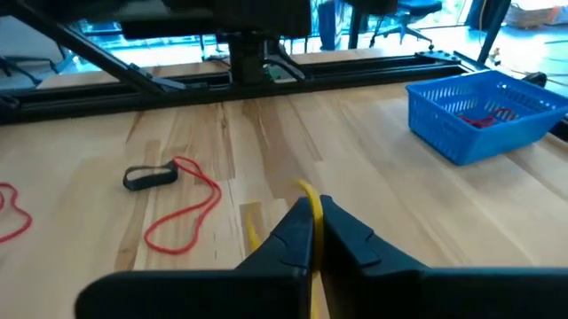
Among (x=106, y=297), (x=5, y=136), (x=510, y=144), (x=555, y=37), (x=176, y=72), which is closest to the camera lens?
(x=106, y=297)

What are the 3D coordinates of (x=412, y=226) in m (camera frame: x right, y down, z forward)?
(0.110, 0.060, 0.257)

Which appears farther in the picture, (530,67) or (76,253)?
(530,67)

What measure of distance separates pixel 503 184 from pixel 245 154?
0.919ft

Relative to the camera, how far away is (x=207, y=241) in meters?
0.246

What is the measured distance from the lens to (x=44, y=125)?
39.7 centimetres

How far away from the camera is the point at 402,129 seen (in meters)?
0.380

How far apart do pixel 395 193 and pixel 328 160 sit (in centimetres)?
8.1

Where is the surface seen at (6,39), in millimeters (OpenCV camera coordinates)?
(-2390, -1014, 2421)

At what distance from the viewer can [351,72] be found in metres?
0.499

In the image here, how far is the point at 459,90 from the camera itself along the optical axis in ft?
1.282

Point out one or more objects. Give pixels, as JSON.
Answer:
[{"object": "yellow rubber band", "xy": [317, 216]}]

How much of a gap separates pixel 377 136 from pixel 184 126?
0.258 m

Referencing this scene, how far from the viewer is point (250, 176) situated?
12.20 inches

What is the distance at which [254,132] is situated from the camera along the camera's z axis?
380 mm

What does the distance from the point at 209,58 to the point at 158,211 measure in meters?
0.418

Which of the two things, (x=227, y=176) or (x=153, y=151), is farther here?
(x=153, y=151)

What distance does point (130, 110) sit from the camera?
1.385ft
